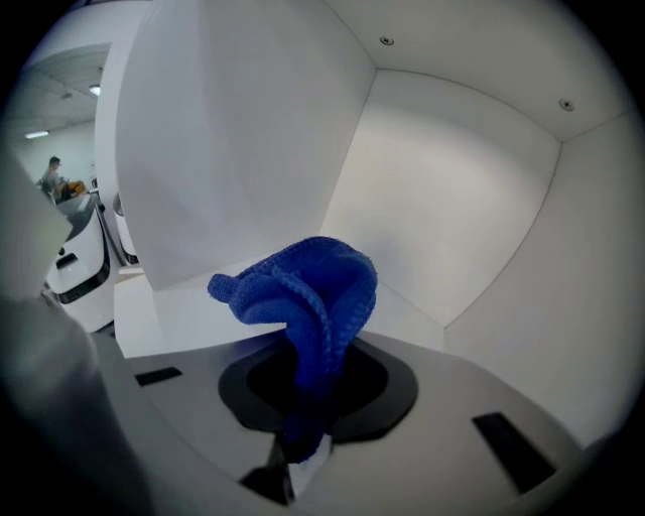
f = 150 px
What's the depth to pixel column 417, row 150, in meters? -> 0.143 m
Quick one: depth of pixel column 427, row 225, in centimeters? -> 16.3 cm
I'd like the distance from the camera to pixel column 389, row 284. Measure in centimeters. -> 21.9 cm
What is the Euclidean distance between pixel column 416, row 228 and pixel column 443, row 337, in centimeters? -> 15.8 cm
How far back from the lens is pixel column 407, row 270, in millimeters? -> 195 mm
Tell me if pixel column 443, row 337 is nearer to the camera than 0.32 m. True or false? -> true
